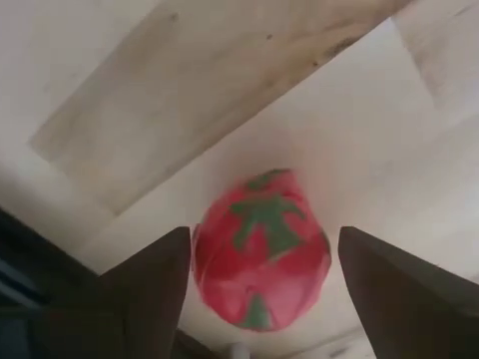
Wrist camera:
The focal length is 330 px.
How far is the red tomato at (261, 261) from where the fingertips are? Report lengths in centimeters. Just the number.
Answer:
2
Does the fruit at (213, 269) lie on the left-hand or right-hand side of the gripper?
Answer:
left
